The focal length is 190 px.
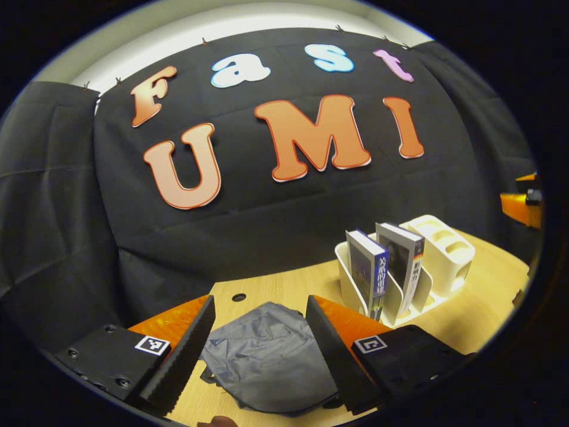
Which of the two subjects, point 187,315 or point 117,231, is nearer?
point 187,315

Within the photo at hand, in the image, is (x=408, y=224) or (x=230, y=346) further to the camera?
(x=408, y=224)

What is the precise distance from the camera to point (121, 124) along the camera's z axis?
0.509 m

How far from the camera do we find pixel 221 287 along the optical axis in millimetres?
740

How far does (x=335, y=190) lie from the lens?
0.652m

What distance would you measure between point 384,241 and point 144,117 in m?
0.978

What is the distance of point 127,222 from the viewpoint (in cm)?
61.0

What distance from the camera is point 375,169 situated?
0.628 metres

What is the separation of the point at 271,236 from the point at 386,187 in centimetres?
49.1

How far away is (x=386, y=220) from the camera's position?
69.5 centimetres

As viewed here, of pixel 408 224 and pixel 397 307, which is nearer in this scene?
pixel 397 307

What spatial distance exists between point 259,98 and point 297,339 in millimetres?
825

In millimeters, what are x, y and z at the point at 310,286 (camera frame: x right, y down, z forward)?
(100, 294, 629)

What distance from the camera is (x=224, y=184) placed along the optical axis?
624 mm

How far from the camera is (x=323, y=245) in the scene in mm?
723

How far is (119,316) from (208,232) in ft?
2.167

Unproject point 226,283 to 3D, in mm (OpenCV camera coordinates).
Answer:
(-253, 356, 766)

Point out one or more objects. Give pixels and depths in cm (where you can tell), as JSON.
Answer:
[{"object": "grey schoolbag", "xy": [267, 359], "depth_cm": 30.5}, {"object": "white plastic bookshelf", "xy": [349, 284]}, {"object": "pale wood-grain table", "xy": [477, 314]}, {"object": "blue-covered book", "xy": [367, 270], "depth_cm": 35.7}, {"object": "dark-covered book", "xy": [400, 261], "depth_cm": 38.7}]
